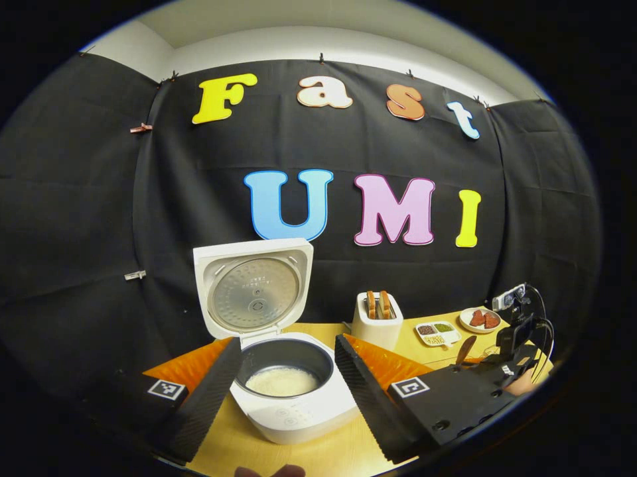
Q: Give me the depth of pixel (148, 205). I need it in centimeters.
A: 69.1 centimeters
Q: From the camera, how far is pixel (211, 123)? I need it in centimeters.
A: 69.4 centimeters
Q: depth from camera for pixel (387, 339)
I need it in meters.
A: 0.514 meters
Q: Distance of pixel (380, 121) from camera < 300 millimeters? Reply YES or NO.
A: NO
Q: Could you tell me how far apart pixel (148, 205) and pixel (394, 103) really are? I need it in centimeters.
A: 119.2 centimeters
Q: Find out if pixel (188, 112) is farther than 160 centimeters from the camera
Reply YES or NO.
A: NO
